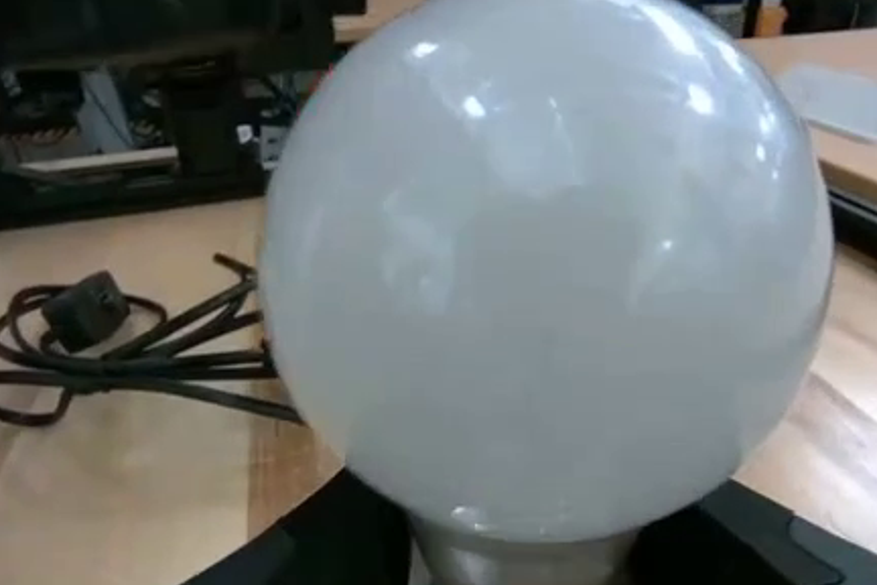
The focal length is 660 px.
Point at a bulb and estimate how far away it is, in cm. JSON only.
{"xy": [545, 256], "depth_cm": 5.4}
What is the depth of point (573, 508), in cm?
6.2
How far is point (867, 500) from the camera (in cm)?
21.5
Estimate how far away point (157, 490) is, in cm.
23.2
